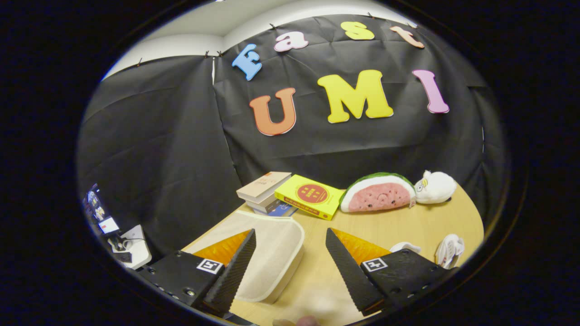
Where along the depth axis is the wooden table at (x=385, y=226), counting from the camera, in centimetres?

37.2

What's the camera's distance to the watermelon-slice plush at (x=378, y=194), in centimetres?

44.5

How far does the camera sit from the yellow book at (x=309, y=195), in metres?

0.575

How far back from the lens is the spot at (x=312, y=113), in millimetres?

763

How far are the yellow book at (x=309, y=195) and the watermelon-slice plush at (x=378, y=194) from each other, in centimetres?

26.8

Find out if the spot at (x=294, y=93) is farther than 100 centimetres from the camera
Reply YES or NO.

NO

